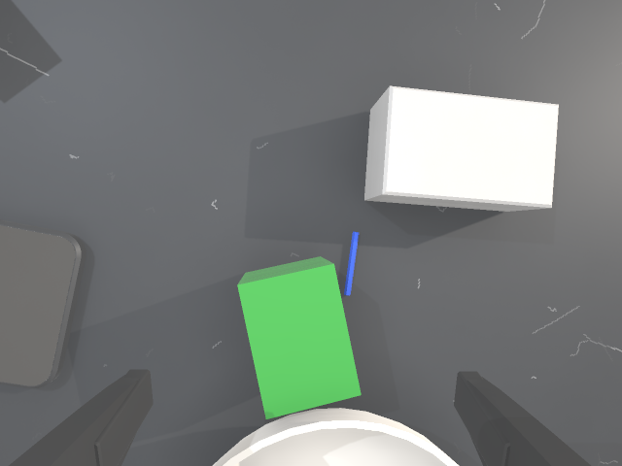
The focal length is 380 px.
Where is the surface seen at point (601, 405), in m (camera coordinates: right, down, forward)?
(0.169, 0.101, 0.221)

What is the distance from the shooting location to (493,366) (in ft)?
0.703

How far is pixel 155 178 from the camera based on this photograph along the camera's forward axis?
0.195 metres

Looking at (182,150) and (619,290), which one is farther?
(619,290)

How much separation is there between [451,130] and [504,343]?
0.126 m

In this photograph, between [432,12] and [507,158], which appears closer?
[507,158]

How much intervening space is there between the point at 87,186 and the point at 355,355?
165 mm

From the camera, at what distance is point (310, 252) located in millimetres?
203

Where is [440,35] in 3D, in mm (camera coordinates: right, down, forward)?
(72, -110, 210)

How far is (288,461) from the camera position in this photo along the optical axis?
0.198m

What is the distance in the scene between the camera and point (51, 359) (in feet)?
0.599

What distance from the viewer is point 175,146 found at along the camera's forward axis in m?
0.196

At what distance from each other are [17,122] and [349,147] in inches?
6.59

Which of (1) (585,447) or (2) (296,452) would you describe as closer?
(2) (296,452)

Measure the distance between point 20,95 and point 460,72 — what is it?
0.230 metres

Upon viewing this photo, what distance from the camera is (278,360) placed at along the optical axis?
15.6cm

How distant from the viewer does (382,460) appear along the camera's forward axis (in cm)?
20.0
